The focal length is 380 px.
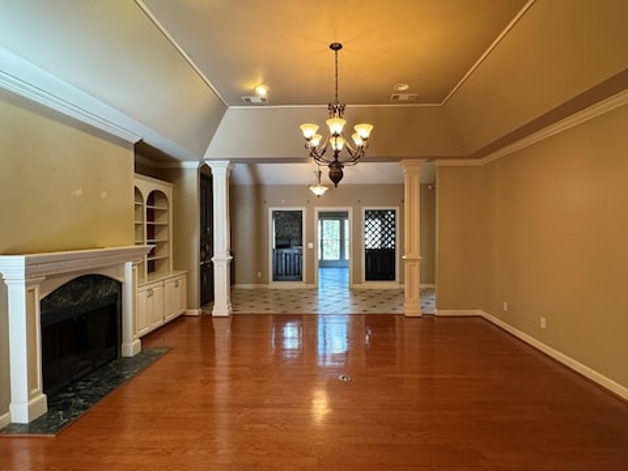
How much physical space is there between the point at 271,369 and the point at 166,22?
351 cm

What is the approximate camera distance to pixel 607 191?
350cm

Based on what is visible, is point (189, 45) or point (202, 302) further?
point (202, 302)

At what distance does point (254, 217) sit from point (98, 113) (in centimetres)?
644

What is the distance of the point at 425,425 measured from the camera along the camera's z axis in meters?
2.95

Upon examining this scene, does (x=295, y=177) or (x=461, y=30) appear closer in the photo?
(x=461, y=30)

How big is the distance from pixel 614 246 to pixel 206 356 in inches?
176

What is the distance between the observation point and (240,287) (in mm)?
10169

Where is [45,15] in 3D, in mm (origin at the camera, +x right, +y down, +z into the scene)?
(-1797, -1476, 2602)

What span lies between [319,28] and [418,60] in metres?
1.25

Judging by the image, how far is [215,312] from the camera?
684cm

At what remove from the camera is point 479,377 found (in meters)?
3.89

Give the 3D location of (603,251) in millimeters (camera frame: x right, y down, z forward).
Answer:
(2767, 155, 3560)

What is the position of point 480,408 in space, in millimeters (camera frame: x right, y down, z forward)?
(1422, 1475, 3206)

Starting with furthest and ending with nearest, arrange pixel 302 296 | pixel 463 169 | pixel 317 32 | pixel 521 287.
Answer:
pixel 302 296 → pixel 463 169 → pixel 521 287 → pixel 317 32

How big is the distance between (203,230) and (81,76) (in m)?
4.51

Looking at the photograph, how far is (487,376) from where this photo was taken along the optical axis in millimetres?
3922

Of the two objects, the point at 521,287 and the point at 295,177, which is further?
the point at 295,177

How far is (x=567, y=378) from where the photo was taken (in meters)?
3.82

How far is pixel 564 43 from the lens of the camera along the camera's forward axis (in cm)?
296

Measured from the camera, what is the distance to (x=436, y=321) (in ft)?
20.7

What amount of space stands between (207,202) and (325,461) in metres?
6.18

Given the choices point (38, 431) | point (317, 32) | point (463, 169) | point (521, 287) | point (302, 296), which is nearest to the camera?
point (38, 431)
